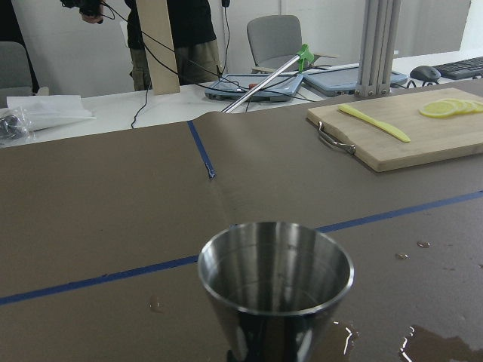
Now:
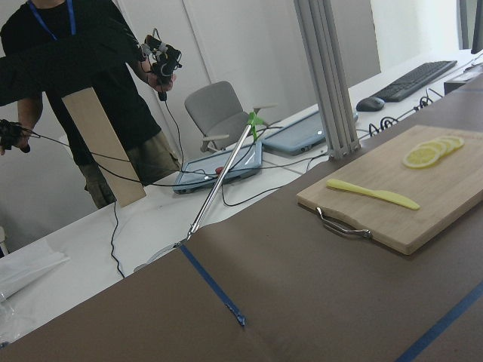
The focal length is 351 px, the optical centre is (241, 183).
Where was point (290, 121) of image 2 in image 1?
[339, 67]
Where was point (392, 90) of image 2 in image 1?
[455, 67]
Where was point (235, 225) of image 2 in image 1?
[242, 118]
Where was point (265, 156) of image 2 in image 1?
[301, 90]
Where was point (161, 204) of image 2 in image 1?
[190, 100]
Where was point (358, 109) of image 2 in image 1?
[411, 75]
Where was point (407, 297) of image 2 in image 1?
[357, 196]
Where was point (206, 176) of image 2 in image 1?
[238, 89]
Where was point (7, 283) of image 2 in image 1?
[37, 117]
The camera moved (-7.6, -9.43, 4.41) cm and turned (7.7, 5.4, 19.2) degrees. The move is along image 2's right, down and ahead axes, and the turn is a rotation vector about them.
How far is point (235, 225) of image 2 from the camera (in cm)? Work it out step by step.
Match in image 1: (242, 118)
Lens distortion: small
With the camera's turn undone = (242, 118) rotated by (-7.7, -5.4, -19.2) degrees = (196, 174)
Disparity in y = 174 − 225 = -51 px
Pixels from centre = 174 − 183 = -9 px
Depth = (focal length × move down − pixels from centre × move ahead) / disparity = (351 × (-9.43) − (-9) × 4.41) / (-51) = (-3309.93 − (-39.69)) / (-51) = -3270.24 / (-51) = 64.1 cm
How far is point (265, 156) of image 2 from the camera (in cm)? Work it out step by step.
Match in image 1: (301, 90)
Lens distortion: small
With the camera's turn undone = (301, 90) rotated by (-7.7, -5.4, -19.2) degrees = (242, 130)
Disparity in y = 130 − 156 = -26 px
Pixels from centre = 130 − 183 = -53 px
Depth = (focal length × move down − pixels from centre × move ahead) / disparity = (351 × (-9.43) − (-53) × 4.41) / (-26) = (-3309.93 − (-233.73)) / (-26) = -3076.2 / (-26) = 118.3 cm
